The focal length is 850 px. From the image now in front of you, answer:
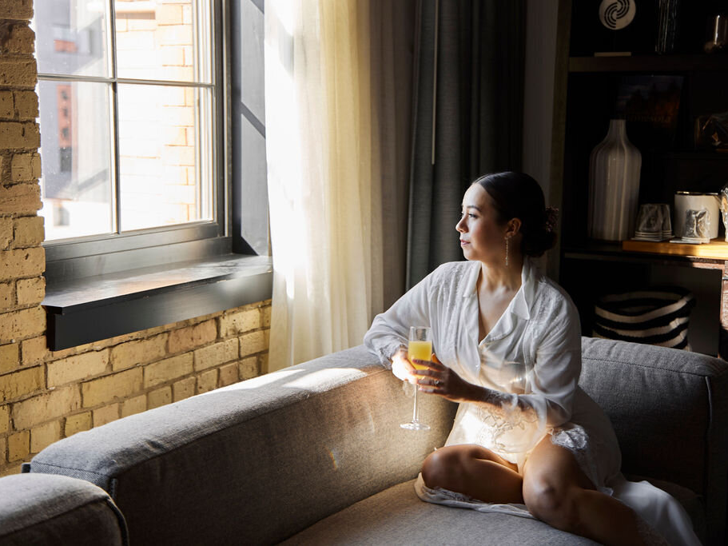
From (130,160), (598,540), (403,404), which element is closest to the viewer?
(598,540)

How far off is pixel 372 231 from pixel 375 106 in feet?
1.45

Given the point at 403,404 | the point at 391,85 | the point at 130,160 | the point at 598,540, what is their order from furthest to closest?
the point at 391,85 → the point at 130,160 → the point at 403,404 → the point at 598,540

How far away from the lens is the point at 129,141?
2588 mm

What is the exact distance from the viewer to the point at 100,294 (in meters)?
2.22

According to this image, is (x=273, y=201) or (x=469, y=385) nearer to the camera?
(x=469, y=385)

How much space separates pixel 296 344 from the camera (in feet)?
9.09

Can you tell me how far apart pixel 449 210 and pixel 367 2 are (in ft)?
2.65

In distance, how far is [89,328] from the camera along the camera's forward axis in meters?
2.16

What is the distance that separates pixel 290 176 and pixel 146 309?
672mm

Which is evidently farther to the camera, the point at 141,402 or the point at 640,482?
the point at 141,402

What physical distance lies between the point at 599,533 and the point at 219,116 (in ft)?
6.11

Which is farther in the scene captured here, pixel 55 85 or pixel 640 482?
pixel 55 85

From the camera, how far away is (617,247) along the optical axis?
3.08 metres

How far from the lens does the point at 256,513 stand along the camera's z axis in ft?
5.47

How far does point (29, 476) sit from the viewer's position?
1.39 m

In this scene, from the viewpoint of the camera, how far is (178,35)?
8.94ft

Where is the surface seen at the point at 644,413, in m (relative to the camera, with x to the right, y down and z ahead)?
(0.69, 0.35, 2.08)

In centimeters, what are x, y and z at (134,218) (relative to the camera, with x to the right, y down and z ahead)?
(-71, -17, 265)

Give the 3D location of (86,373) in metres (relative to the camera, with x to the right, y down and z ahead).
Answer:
(-0.73, 0.27, 2.25)

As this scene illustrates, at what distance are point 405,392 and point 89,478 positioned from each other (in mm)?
888

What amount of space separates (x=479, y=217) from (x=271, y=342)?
3.30ft

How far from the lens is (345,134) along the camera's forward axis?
2.83m
